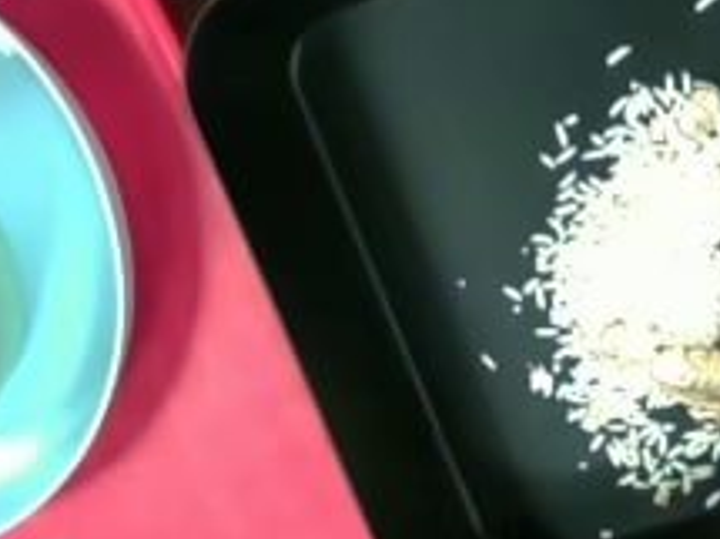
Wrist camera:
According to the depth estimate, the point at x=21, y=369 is 0.359 m from the camera.
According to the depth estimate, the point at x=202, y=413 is 0.345 m from the camera.
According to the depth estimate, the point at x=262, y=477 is 0.343 m from the camera.
